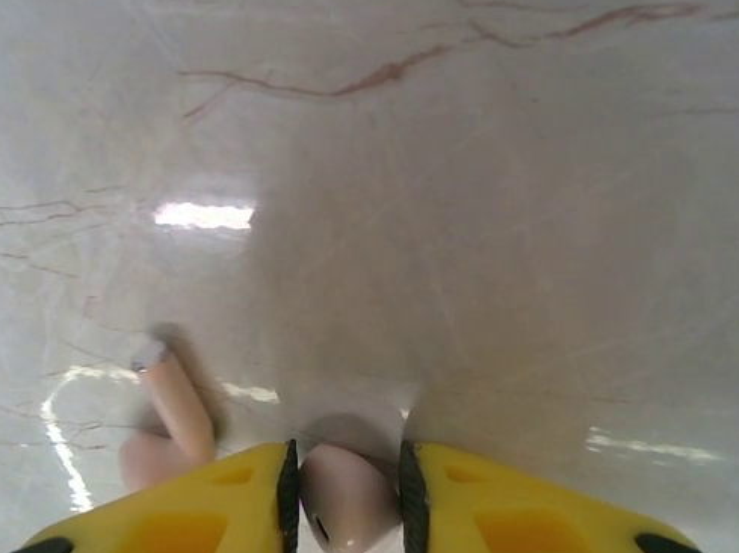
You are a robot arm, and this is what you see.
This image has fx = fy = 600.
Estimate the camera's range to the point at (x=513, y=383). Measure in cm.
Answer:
Approx. 8.2 cm
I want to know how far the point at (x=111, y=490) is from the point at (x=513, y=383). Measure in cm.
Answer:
Approx. 8.2 cm
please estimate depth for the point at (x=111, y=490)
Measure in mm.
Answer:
Approx. 115 mm
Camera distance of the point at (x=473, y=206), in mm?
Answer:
Approx. 68 mm
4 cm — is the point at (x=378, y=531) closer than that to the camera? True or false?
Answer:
False
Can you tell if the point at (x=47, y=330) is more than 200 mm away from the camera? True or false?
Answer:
False
